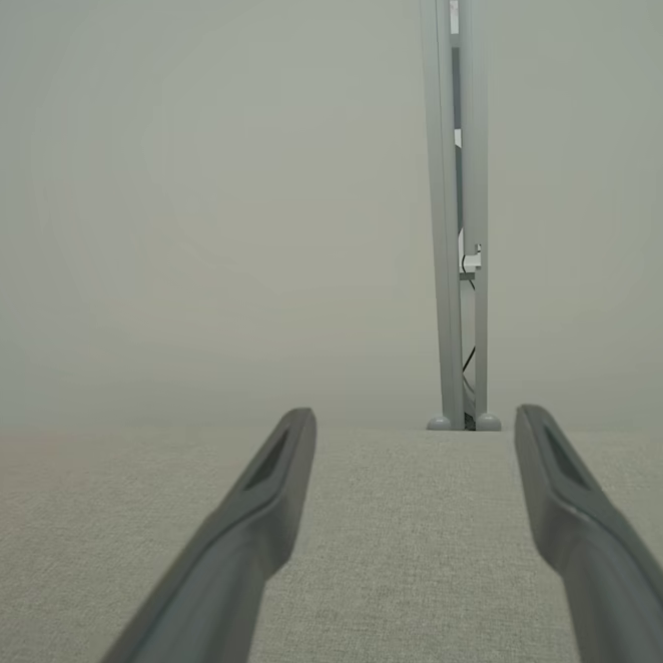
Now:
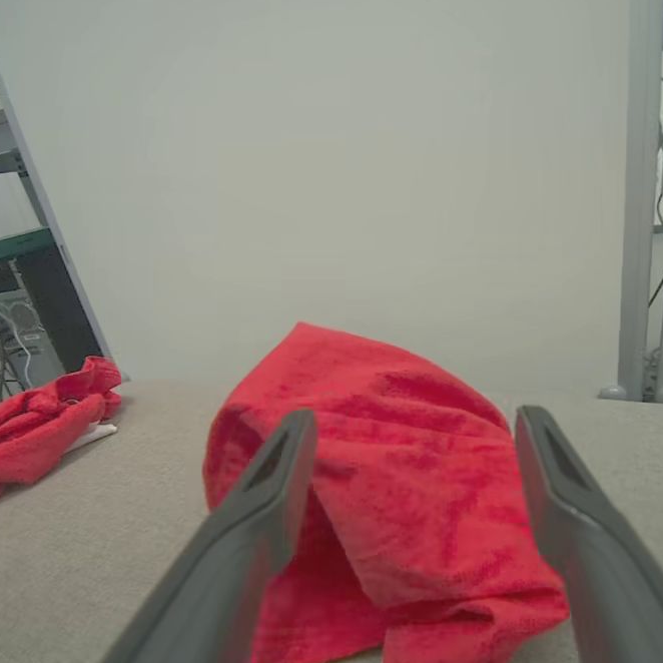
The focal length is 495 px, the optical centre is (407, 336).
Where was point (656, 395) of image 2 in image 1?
[475, 423]
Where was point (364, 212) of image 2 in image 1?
[204, 260]
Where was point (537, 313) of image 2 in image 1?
[370, 354]
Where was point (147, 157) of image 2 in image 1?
out of view
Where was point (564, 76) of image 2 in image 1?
[381, 150]
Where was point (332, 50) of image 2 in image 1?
[169, 108]
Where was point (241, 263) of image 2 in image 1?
[74, 308]
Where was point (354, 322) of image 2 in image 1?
[196, 366]
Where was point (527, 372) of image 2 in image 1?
[364, 407]
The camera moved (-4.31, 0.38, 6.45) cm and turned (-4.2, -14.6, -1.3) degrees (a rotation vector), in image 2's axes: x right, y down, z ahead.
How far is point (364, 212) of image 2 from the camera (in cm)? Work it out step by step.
Same point in image 1: (204, 260)
Lens distortion: small
Without the rotation = (204, 260) rotated by (4.2, 14.6, 1.3) degrees = (340, 226)
Shift in x = 340 - 364 = -24 px
Pixels from centre = 340 - 407 = -67 px
Depth = (focal length * move right - pixels from centre * move ahead) / shift = (495 * (-4.31) - (-67) * 6.45) / (-24) = (-2133.45 - (-432.15)) / (-24) = -1701.3 / (-24) = 70.9 cm
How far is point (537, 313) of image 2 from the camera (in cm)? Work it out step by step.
Same point in image 1: (370, 354)
Lens distortion: small
Without the rotation = (370, 354) rotated by (4.2, 14.6, 1.3) degrees = (497, 318)
Shift in x = 497 - 537 = -40 px
Pixels from centre = 497 - 407 = 90 px
Depth = (focal length * move right - pixels from centre * move ahead) / shift = (495 * (-4.31) - 90 * 6.45) / (-40) = (-2133.45 - 580.5) / (-40) = -2713.95 / (-40) = 67.8 cm
